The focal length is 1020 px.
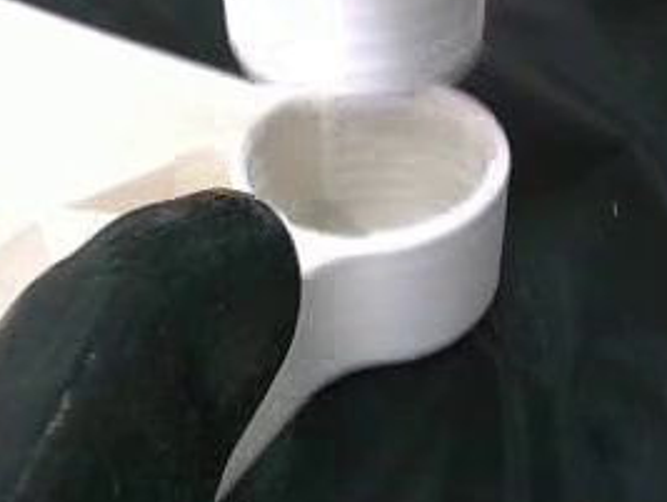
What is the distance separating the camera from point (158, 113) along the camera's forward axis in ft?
0.641

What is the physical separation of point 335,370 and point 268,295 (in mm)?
84

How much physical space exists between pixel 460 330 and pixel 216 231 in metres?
0.100

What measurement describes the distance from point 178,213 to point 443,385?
102 millimetres

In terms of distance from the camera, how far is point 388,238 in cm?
15.6

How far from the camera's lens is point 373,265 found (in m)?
0.156

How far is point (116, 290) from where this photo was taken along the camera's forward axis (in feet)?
0.246

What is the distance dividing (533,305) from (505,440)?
0.103 feet

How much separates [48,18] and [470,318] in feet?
0.332

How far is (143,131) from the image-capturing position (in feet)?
0.648

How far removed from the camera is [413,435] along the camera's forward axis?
0.172m

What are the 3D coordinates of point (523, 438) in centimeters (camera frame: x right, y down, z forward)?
(3.2, 3.1, 16.9)

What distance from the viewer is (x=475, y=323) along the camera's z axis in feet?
0.610

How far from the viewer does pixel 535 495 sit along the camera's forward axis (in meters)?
0.161

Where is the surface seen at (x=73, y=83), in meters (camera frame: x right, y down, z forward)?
(-0.049, -0.033, 0.204)

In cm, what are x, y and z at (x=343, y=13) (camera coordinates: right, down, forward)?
(0.1, -3.4, 14.3)

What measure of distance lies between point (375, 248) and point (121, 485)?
0.091 meters

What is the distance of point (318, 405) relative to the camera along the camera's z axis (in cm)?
18.1
